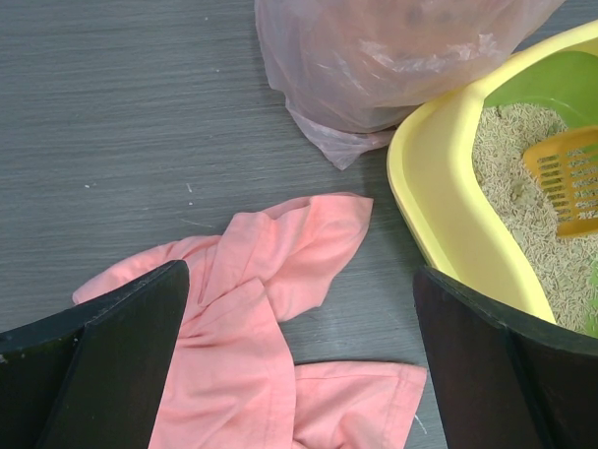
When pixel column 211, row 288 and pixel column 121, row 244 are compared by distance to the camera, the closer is pixel column 211, row 288.
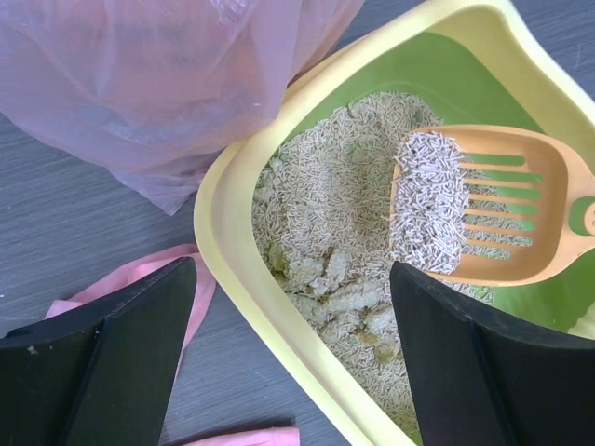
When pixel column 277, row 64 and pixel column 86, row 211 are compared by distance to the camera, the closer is pixel column 277, row 64.
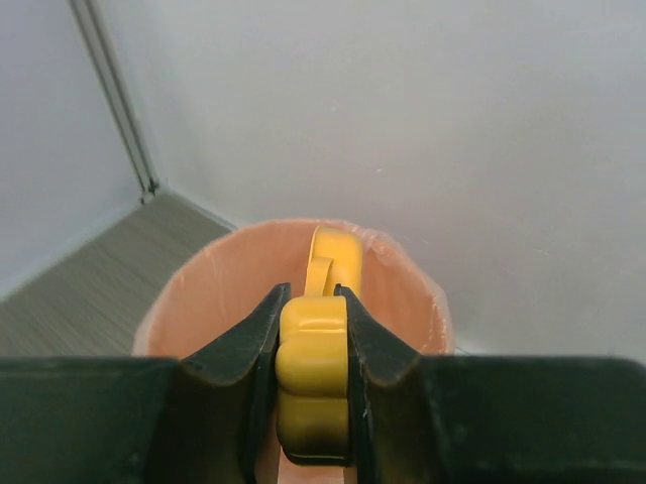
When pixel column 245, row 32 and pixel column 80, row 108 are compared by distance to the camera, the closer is pixel column 245, row 32.
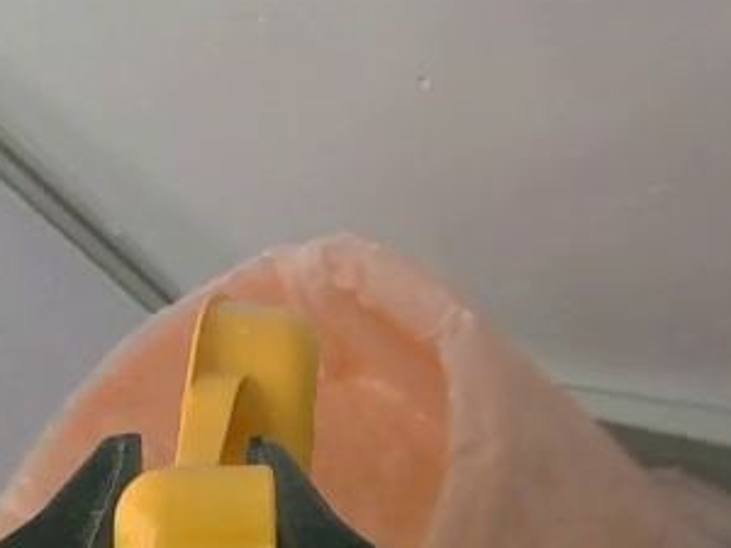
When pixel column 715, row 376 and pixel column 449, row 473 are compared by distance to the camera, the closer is pixel column 449, row 473.
